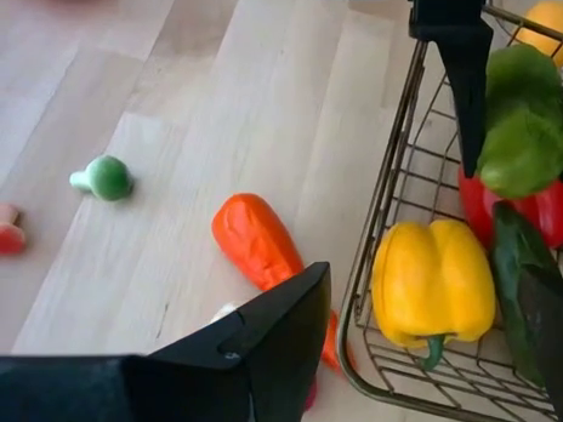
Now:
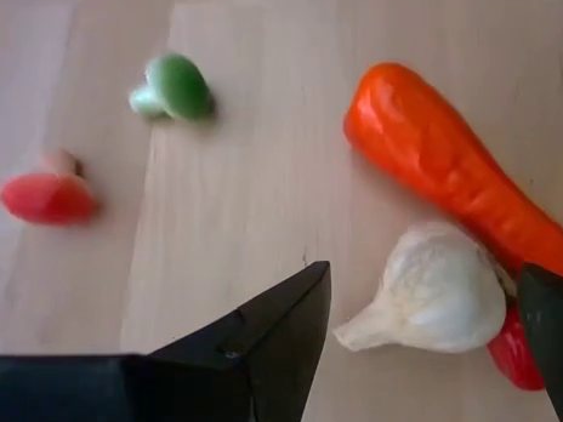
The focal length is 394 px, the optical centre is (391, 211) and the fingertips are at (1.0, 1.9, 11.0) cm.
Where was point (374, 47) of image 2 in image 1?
[256, 169]
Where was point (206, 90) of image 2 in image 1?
[128, 180]
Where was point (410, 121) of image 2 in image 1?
[252, 233]
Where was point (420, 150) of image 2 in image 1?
[252, 252]
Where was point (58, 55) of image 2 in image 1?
[27, 134]
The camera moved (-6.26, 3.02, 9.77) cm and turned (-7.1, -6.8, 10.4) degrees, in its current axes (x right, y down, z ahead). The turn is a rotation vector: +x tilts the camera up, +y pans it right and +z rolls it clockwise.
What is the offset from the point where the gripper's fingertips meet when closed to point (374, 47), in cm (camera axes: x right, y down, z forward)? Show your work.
In image 1: (256, 169)
Lens distortion: small
Corrected for the turn = (256, 169) rotated by (7.1, 6.8, -10.4) degrees = (295, 142)
Shift in y = 142 - 47 = 95 px
Pixels from centre = 142 - 211 = -69 px
Depth = (focal length * move down - pixels from centre * move ahead) / shift = (394 * 3.02 - (-69) * 9.77) / 95 = (1189.88 - (-674.13)) / 95 = 1864.01 / 95 = 19.6 cm
Right of the camera = (x - centre x) * depth / focal length = (374 - 391) * 19.6 / 394 = -0.8 cm
Down from the camera = (y - centre y) * depth / focal length = (47 - 211) * 19.6 / 394 = -8.2 cm
From the fingertips = (right, down, depth) - fingertips = (-0.8, -8.2, 19.6) - (1.0, 1.9, 11.0) = (-1.8, -10.1, 8.6) cm
Between the fingers? no
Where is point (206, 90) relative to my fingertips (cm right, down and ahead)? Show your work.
In image 1: (128, 180)
Lens distortion: small
Corrected for the turn = (128, 180) rotated by (7.1, 6.8, -10.4) degrees = (183, 176)
Shift in y = 176 - 90 = 86 px
Pixels from centre = 176 - 211 = -35 px
Depth = (focal length * move down - pixels from centre * move ahead) / shift = (394 * 3.02 - (-35) * 9.77) / 86 = (1189.88 - (-341.95)) / 86 = 1531.83 / 86 = 17.8 cm
Right of the camera = (x - centre x) * depth / focal length = (206 - 391) * 17.8 / 394 = -8.4 cm
Down from the camera = (y - centre y) * depth / focal length = (90 - 211) * 17.8 / 394 = -5.5 cm
From the fingertips = (right, down, depth) - fingertips = (-8.4, -5.5, 17.8) - (1.0, 1.9, 11.0) = (-9.4, -7.4, 6.8) cm
Between the fingers? no
